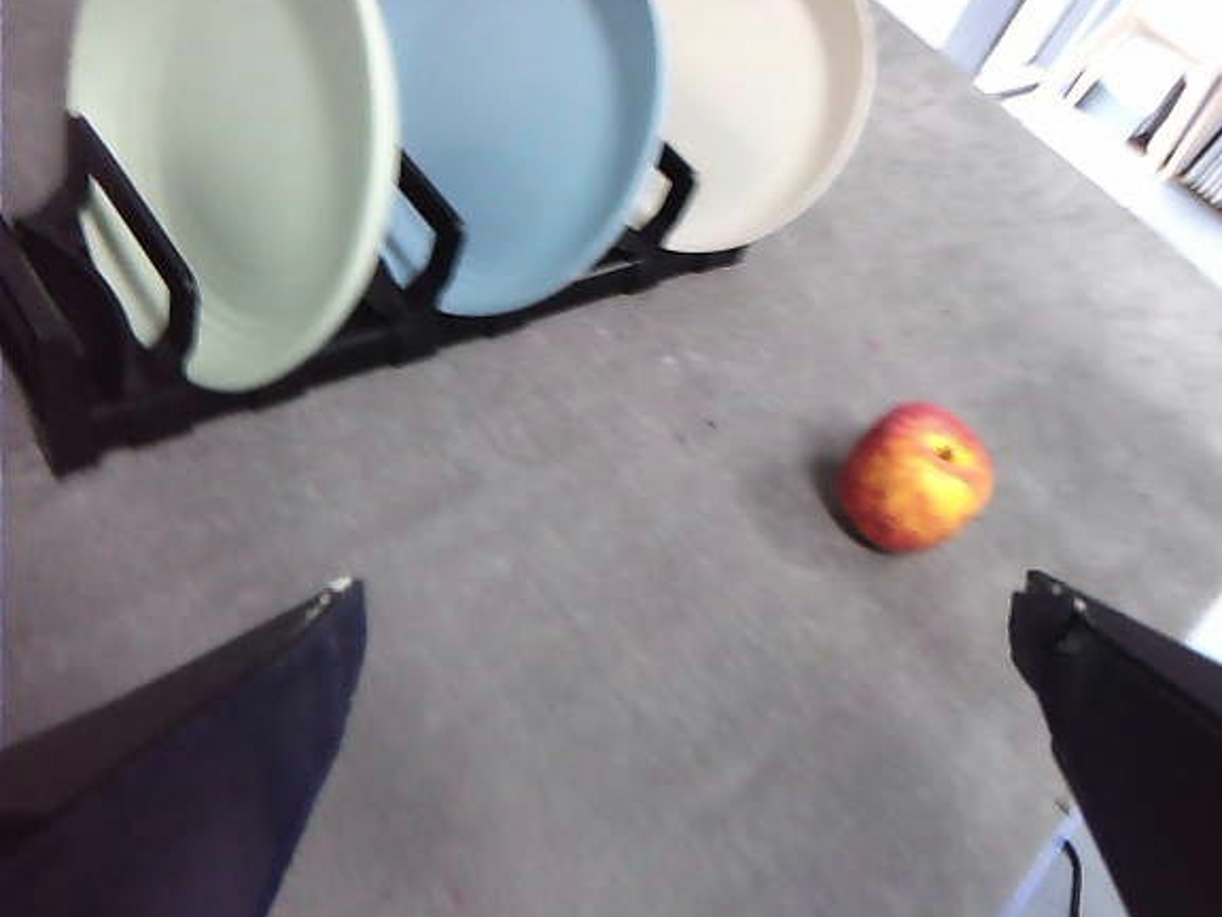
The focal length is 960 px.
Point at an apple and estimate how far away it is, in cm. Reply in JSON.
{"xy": [919, 478], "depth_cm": 47.2}
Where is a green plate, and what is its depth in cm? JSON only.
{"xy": [232, 124], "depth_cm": 40.4}
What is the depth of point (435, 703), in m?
0.37
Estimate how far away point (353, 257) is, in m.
0.35
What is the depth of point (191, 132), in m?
0.41
